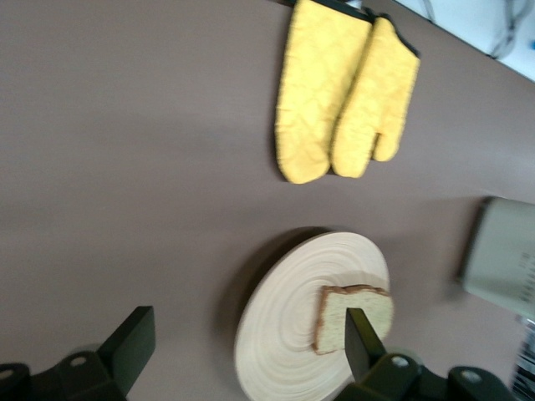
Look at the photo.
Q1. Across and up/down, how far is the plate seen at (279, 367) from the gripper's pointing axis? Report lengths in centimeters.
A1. 2.4 cm to the right, 21.9 cm down

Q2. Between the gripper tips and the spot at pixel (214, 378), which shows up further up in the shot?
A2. the gripper tips

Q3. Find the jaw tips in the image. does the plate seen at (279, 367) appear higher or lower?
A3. lower

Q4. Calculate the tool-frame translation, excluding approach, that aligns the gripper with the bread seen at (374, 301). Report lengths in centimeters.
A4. 18.6 cm to the right, 13.6 cm down

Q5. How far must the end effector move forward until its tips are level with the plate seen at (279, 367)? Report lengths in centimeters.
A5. 31.8 cm

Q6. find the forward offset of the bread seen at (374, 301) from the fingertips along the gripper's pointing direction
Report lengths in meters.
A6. 0.375 m

